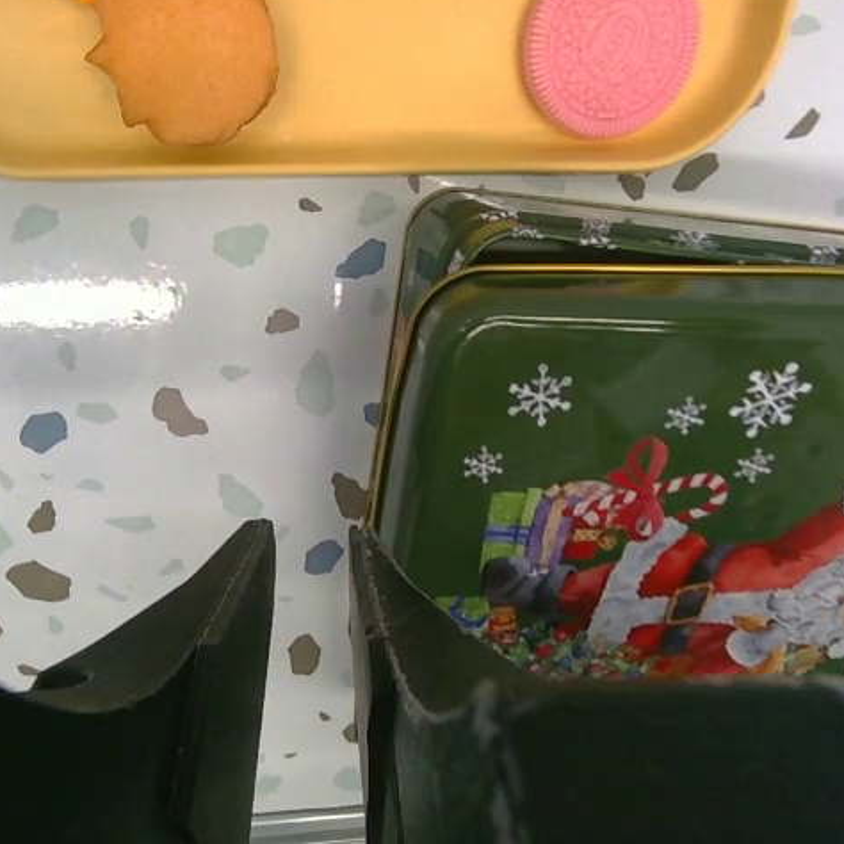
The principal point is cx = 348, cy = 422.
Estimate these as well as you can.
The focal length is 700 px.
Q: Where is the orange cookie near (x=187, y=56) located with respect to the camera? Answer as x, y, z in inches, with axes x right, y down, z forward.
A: -1.4, -3.2, 6.1
